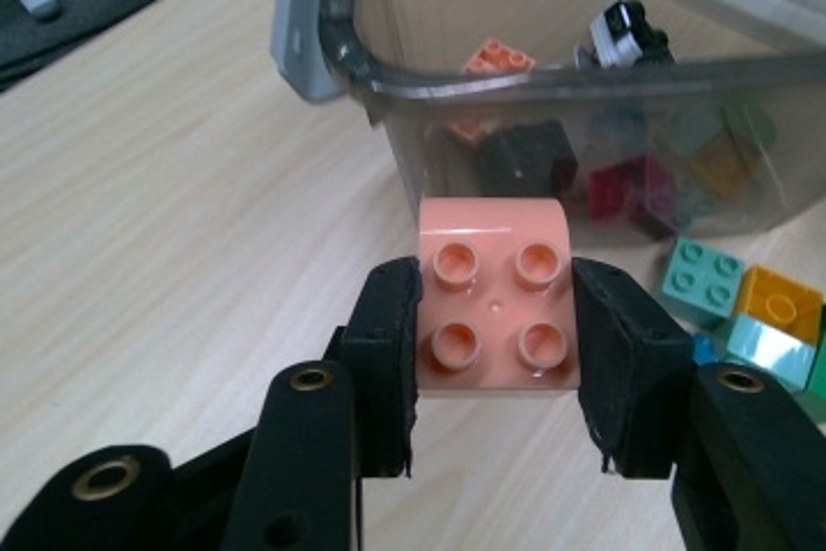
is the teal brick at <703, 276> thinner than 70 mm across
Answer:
yes
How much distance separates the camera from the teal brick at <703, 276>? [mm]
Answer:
228 mm
